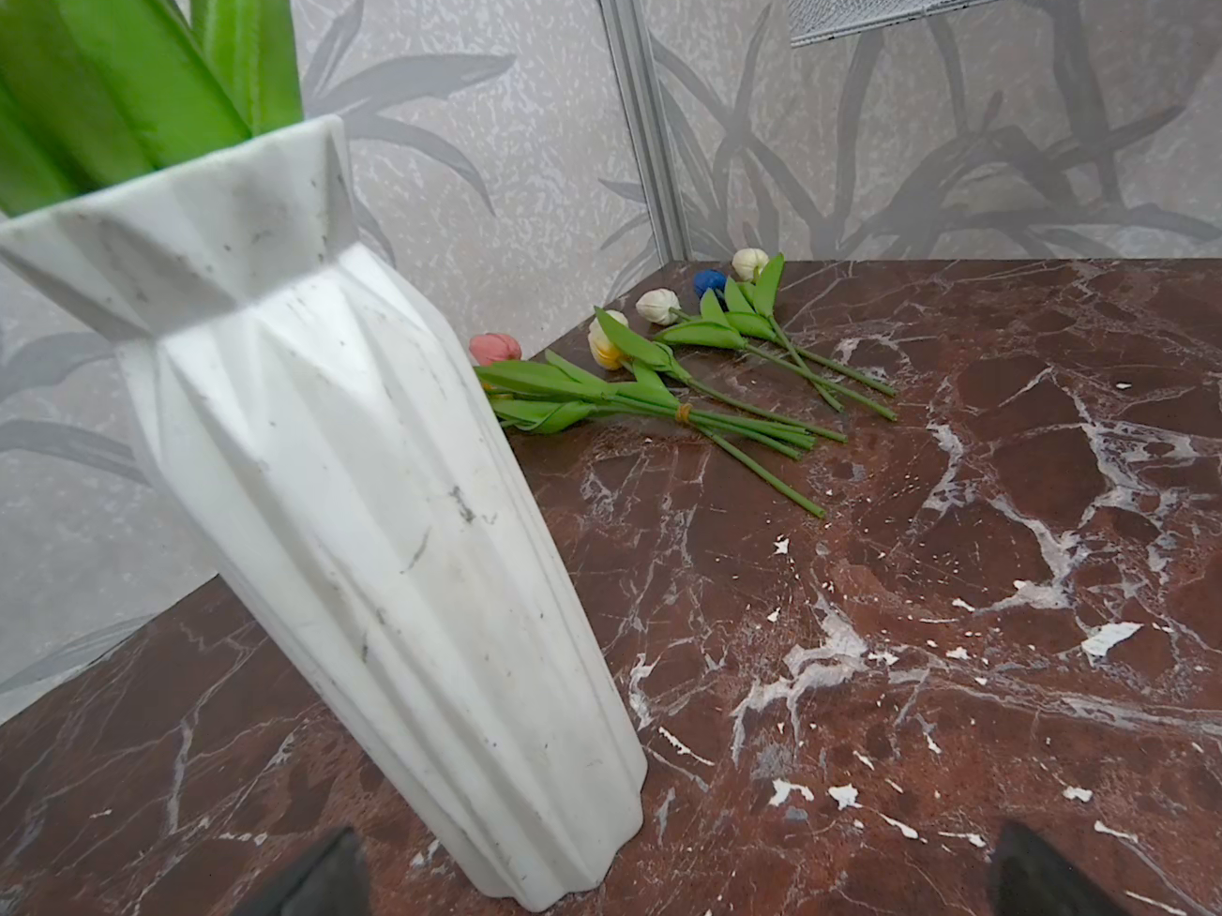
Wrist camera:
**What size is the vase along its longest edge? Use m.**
Somewhere around 0.234 meters.

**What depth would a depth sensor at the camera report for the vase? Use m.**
Maybe 0.142 meters.

